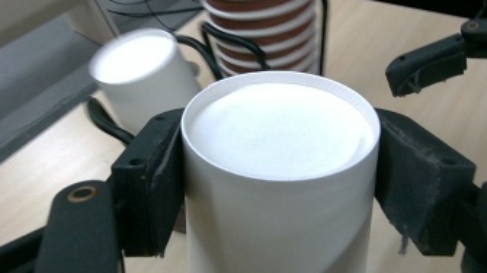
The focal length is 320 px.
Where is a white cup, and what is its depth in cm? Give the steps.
Location: (138, 67)
Opposite edges: (106, 97), (181, 55)
Span in pixels = √((181 − 106)² + (97 − 55)²) = 86 px
True span ≈ 5.0 cm
Depth = focal length × true span / span in pixels = 320 × 5.0 / 86 = 18.6 cm
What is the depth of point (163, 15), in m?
1.804
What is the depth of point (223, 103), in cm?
10.3
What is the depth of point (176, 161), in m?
0.086
